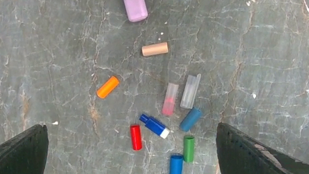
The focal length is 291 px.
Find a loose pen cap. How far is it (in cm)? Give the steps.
Pixel: (190, 119)
Edges: (182, 129), (199, 109)
Apparent span = sqrt((199 - 182)^2 + (129 - 109)^2) = 26 px
True span: about 3.1 cm
Distance = focal length * true span / apparent span = 291 * 3.1 / 26 = 34.7 cm
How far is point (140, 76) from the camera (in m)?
0.36
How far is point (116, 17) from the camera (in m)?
0.36
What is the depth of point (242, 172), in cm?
11.1
